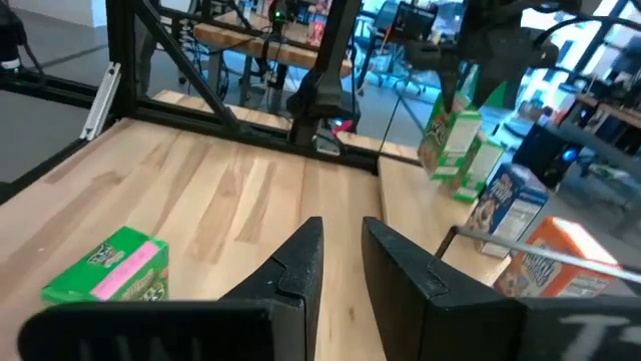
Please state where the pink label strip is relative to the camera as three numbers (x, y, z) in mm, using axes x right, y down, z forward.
(-137, 66, 232)
